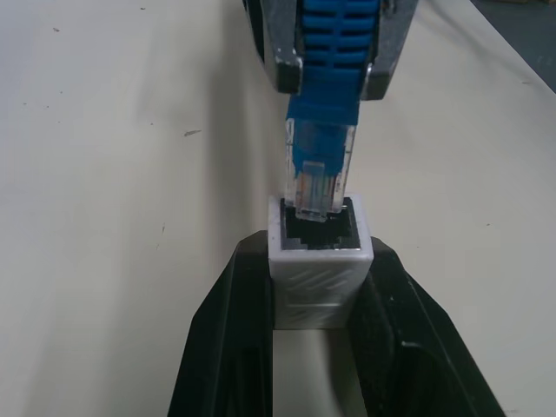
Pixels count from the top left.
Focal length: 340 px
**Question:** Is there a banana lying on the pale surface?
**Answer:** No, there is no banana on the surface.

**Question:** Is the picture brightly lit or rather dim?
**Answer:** The picture is rather dim, with muted grey light.

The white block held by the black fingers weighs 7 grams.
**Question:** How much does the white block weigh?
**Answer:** The white block weighs 7 grams.

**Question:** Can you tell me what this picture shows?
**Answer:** A clear plug with a blue boot is held above the opening of a white block gripped between black fingers, over a pale surface.

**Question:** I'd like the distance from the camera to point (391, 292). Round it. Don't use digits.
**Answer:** Seven centimetres

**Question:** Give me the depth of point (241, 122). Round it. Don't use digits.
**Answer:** Fifteen centimetres

